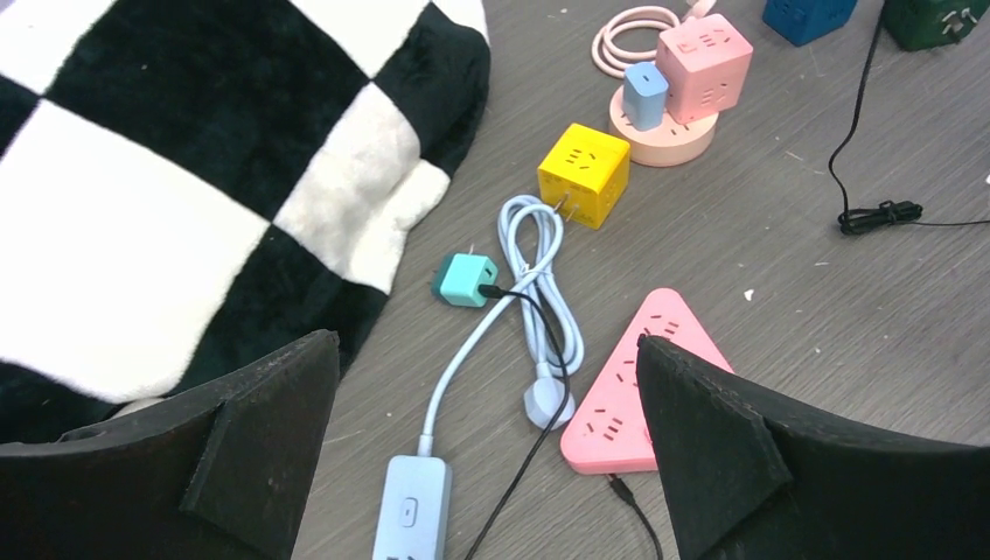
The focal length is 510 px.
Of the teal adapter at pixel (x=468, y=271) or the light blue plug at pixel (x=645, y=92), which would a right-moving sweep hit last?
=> The light blue plug
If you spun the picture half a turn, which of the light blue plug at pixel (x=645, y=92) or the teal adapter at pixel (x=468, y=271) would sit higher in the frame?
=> The teal adapter
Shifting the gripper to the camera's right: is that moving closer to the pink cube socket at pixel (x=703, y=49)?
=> Yes
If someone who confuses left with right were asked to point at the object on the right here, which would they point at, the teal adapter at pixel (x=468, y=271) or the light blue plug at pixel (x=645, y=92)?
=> The teal adapter
